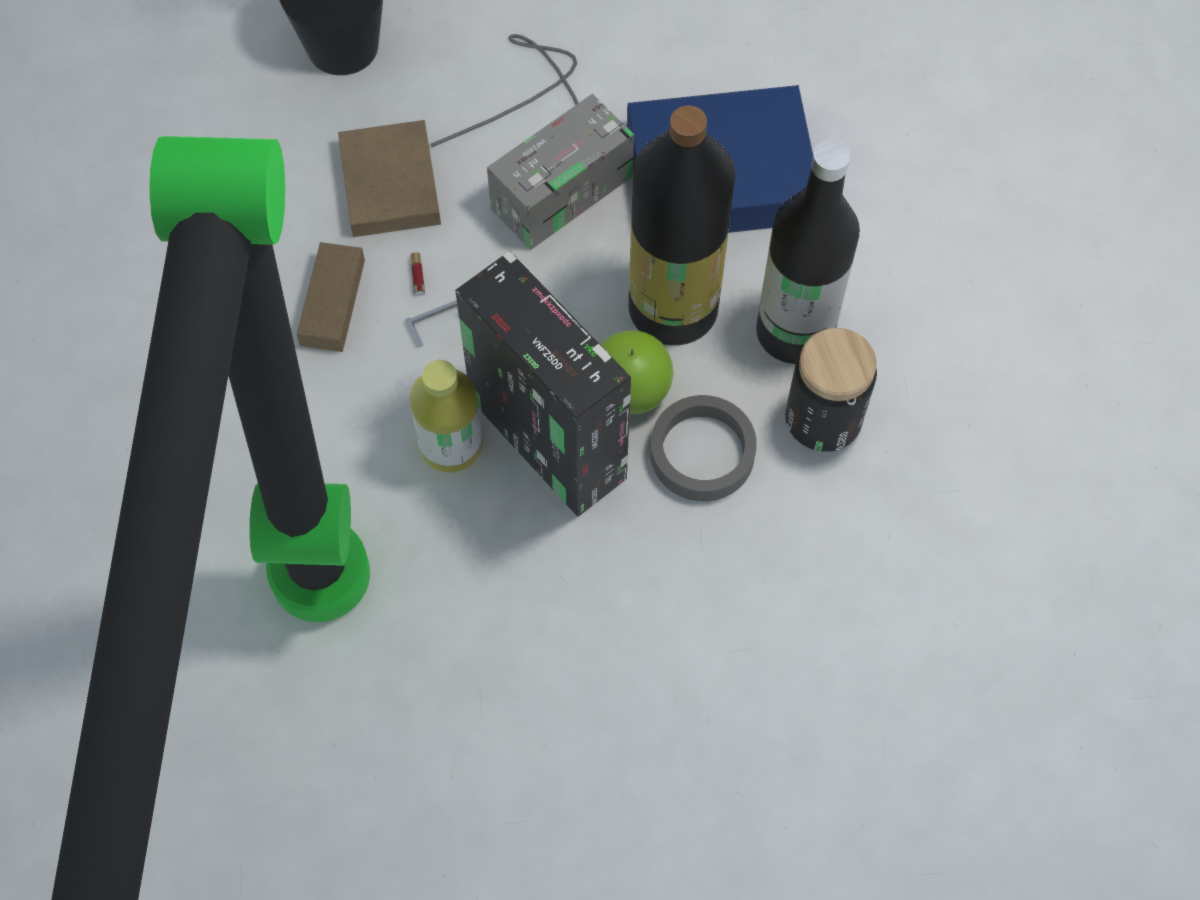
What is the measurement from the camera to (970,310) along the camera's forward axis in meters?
1.806

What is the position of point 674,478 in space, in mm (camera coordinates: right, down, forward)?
(68, 26, 1704)

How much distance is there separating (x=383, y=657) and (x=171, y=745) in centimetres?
19.8

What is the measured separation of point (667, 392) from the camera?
5.672 ft

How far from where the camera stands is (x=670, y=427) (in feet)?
5.723

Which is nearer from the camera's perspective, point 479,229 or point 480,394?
point 480,394

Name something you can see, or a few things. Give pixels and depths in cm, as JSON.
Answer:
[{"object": "bottle", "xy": [808, 258], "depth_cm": 160.8}]

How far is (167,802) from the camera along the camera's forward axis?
5.254ft

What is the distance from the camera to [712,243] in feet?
5.359

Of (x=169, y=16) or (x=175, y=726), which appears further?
(x=169, y=16)

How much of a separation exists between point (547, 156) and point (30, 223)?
0.521m

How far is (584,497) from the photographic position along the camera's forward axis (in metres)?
1.684

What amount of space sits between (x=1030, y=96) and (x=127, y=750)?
3.915 ft

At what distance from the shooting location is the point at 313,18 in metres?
1.831

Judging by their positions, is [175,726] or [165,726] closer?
[165,726]

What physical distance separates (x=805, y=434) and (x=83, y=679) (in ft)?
2.254

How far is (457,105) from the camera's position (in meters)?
1.903

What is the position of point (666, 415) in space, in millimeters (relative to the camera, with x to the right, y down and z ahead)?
(62, -32, 1731)
